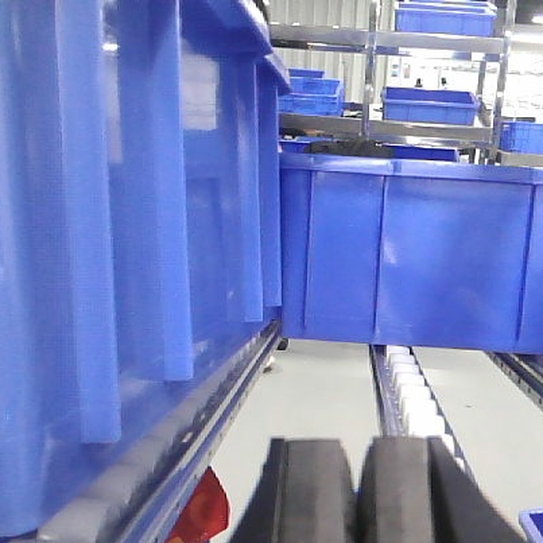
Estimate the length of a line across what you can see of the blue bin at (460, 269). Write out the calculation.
Physical size ≈ 16.9 cm
Edges: (456, 347), (467, 165)
Size in the image = sqrt((467 - 456)^2 + (347 - 165)^2) = 182 px
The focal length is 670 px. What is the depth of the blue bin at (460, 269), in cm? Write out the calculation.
Depth = focal length * physical size / size in the image = 670 * 16.9 / 182 = 62.2 cm
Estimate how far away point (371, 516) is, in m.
0.088
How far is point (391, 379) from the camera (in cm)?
55.9
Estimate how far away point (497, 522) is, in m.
0.086
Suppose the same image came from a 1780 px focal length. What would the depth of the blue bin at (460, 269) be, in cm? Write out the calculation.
Depth = focal length * physical size / size in the image = 1780 * 16.9 / 182 = 165.3 cm
